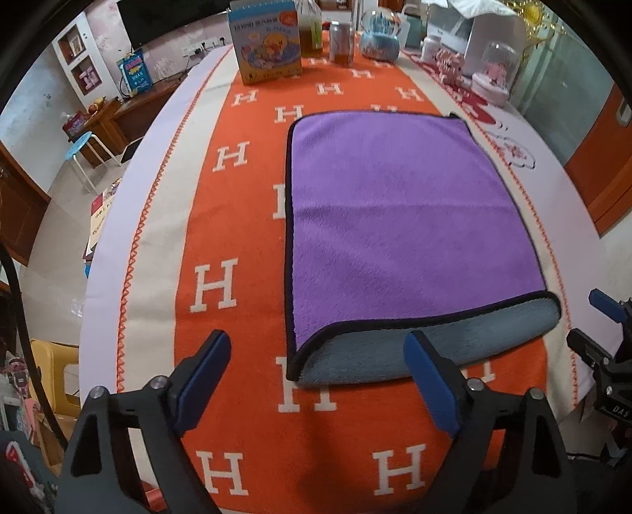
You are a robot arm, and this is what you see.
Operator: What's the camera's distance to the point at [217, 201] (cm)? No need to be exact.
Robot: 25
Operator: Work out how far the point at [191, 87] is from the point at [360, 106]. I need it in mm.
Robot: 419
